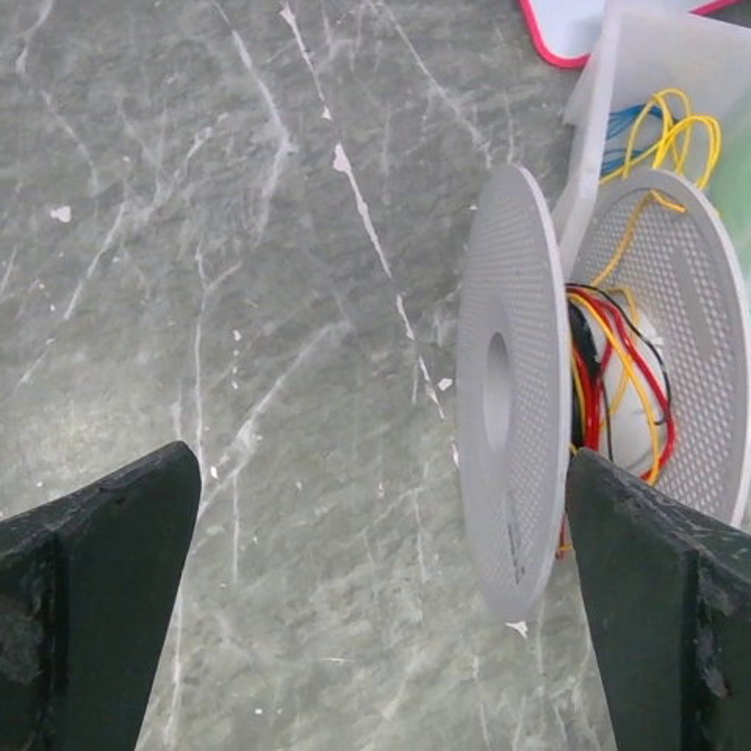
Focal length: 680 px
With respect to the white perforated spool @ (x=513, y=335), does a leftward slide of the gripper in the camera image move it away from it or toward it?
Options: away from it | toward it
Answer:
away from it
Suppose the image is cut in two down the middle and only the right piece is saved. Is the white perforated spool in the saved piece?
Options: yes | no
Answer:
yes
